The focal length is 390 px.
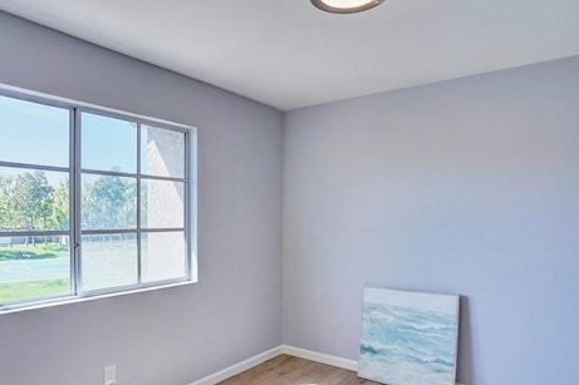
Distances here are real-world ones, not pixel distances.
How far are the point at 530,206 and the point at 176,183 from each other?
266 centimetres

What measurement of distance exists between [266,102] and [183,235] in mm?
1539

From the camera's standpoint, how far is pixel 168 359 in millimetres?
2828

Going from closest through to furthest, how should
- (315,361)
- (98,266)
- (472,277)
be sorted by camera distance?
(98,266), (472,277), (315,361)

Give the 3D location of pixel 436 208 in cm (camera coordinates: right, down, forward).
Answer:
(119, 14, 330)

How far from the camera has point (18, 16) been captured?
2.17m

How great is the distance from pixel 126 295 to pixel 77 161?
3.08 ft

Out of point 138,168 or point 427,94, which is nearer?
point 138,168

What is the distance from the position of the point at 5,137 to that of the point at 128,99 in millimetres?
806

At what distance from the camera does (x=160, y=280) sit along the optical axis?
2.93 m

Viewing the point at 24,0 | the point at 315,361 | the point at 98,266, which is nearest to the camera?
the point at 24,0

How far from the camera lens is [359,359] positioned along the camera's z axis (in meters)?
3.41

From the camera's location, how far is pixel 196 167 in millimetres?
3201

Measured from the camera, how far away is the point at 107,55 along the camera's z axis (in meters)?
2.60

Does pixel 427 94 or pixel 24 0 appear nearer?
pixel 24 0

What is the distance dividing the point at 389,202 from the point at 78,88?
2545mm

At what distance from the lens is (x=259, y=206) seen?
12.5ft

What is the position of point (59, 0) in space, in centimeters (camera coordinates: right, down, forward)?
(-118, -98, 204)

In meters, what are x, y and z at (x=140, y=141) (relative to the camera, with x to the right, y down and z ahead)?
(-1.10, -0.37, 2.87)

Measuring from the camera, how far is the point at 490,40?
2621 mm

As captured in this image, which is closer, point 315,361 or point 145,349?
point 145,349

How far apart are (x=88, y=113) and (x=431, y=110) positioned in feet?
8.55

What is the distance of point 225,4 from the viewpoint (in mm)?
2110
